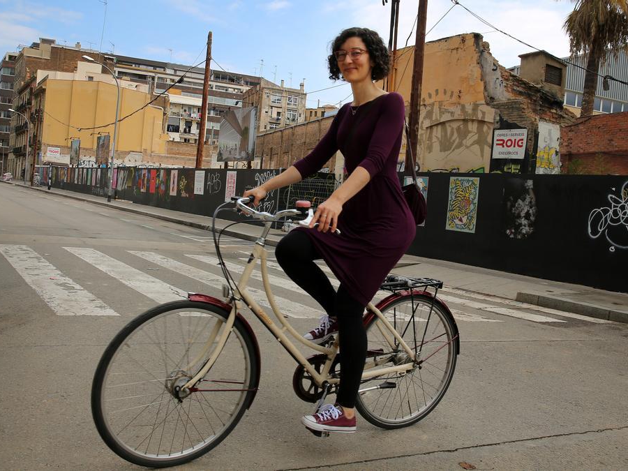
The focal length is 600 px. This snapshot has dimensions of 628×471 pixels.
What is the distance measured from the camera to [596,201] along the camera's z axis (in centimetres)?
1130

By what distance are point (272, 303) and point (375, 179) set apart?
2.54 ft

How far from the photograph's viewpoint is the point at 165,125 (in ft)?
252

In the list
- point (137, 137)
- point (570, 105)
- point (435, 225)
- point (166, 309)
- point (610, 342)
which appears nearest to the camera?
point (166, 309)

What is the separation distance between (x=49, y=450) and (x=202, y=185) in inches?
959

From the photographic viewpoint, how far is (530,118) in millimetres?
20319

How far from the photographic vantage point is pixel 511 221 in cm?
1287

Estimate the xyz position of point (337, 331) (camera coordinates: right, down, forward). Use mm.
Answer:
(115, 477, 2960)

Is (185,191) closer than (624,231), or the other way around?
(624,231)

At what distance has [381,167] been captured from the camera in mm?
2737

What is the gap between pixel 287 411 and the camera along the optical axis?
351 centimetres

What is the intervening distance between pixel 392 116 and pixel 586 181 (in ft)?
32.7

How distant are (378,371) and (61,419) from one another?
170cm

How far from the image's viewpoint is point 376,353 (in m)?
3.22

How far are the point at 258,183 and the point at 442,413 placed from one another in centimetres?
1849

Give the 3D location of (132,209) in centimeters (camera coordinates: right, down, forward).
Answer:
(-842, -120, 2769)

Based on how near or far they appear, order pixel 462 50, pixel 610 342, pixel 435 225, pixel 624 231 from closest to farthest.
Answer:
pixel 610 342 → pixel 624 231 → pixel 435 225 → pixel 462 50

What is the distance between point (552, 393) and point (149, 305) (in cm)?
396

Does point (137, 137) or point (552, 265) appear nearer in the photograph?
point (552, 265)

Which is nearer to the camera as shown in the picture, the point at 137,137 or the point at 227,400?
the point at 227,400

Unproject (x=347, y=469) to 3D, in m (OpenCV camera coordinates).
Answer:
(0.16, 1.09, 2.78)

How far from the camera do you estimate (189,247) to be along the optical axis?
12973 mm

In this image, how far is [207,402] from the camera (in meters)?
2.63
